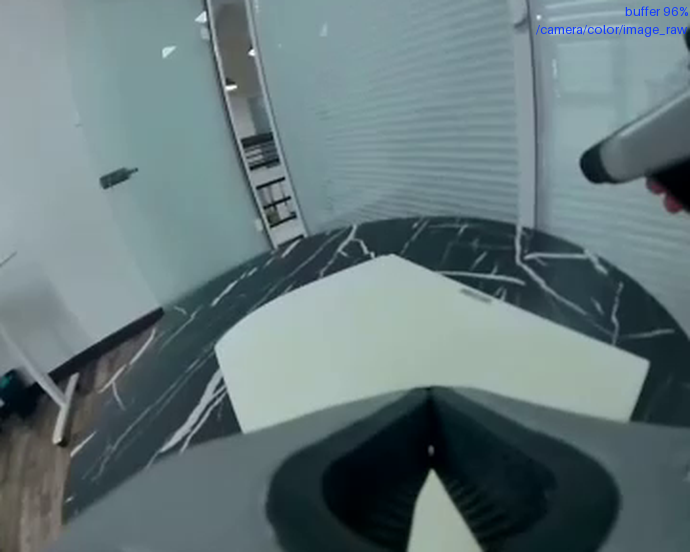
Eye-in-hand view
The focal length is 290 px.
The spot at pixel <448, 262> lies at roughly 44.6 cm from the camera.
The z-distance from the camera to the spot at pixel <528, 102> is 35.9 cm.
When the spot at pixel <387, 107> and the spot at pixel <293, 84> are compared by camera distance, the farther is the spot at pixel <293, 84>.
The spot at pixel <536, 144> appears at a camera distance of 38.9 cm.
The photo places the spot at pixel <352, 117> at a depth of 76.6 cm.
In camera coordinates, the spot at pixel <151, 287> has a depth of 183.8 cm.
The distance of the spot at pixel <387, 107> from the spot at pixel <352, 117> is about 15.3 cm.
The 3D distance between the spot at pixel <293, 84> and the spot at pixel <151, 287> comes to 159.2 cm.
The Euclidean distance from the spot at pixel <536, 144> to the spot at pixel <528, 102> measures 7.5 cm.
